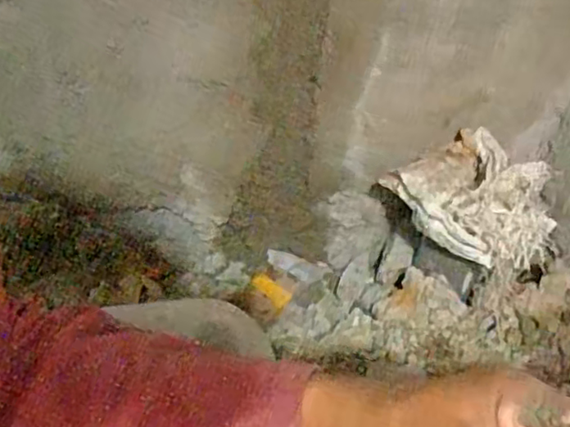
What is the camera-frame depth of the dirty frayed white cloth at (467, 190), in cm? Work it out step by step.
Edge pixels: (388, 172), (544, 261)
Real span across the line of sight ≈ 23.0 cm
Span in pixels = √((544 - 388)² + (261 - 172)²) = 180 px
Focal length ≈ 630 px
Depth = focal length · real span / span in pixels = 630 · 23.0 / 180 = 80.5 cm
